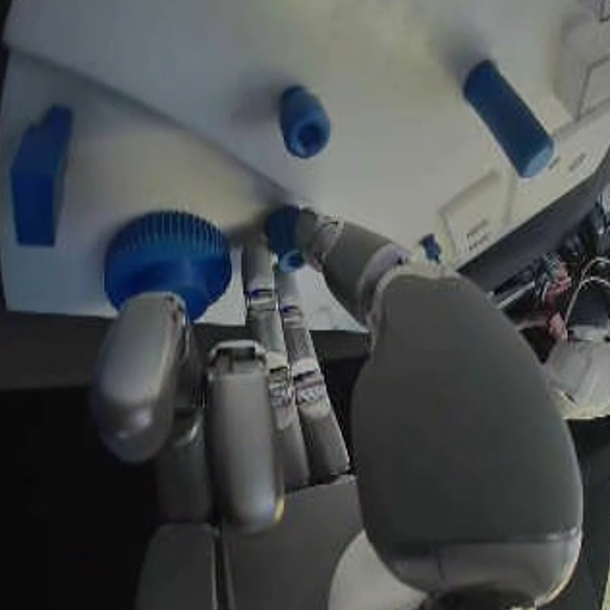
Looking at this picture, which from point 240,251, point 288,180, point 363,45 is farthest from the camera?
point 240,251

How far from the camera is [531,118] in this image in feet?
0.196

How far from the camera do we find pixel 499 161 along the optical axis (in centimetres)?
13.7

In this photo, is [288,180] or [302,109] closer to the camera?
[302,109]

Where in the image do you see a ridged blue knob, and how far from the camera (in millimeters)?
(168, 261), 105 millimeters

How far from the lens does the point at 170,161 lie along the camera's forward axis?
0.085m

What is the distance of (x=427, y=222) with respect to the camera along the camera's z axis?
0.184 metres

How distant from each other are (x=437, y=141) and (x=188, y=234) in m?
0.117

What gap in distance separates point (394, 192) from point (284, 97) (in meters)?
0.087

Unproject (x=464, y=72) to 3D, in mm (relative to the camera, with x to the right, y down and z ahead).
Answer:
(57, -74, 73)

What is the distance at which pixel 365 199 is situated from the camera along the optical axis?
0.437ft

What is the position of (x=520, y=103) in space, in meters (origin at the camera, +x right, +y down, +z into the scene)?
(0.073, -0.061, 0.062)

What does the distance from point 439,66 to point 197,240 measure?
0.356 feet

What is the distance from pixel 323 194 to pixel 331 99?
41 millimetres

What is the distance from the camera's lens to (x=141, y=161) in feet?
0.262

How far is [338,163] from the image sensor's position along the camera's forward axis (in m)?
0.101

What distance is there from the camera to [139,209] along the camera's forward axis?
9.5 cm

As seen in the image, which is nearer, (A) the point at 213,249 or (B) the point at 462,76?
(B) the point at 462,76
